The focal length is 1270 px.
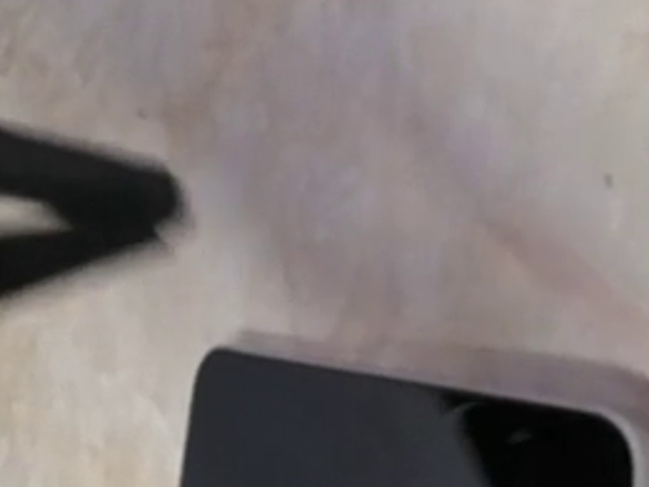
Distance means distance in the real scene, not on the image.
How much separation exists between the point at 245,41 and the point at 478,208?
108mm

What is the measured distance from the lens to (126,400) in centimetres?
36.1

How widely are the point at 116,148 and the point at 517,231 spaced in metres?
0.179

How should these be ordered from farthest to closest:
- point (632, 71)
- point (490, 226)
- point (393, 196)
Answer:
point (393, 196) → point (490, 226) → point (632, 71)

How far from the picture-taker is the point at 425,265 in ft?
0.873

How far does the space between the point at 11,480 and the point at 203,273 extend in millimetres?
132

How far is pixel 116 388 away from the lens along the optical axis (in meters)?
0.368

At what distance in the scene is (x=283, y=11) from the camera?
0.325 meters

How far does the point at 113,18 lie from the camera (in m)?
0.405

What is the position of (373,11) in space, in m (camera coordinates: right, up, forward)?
(0.011, 0.054, 0.294)

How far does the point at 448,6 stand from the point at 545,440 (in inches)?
4.03

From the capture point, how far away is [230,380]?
0.999 ft

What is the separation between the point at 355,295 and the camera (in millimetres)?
284

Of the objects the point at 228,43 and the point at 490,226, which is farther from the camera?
the point at 228,43

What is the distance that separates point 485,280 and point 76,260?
0.263 ft

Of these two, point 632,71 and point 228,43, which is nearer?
point 632,71

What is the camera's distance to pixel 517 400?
22.6 cm

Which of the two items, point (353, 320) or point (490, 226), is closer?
point (490, 226)

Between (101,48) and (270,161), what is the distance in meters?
0.116

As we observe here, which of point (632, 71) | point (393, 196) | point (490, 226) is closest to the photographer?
point (632, 71)

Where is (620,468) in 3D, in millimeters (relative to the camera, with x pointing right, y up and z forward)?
(49, -37, 204)

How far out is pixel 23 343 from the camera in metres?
0.425

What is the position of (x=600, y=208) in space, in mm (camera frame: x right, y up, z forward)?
(50, 6, 229)
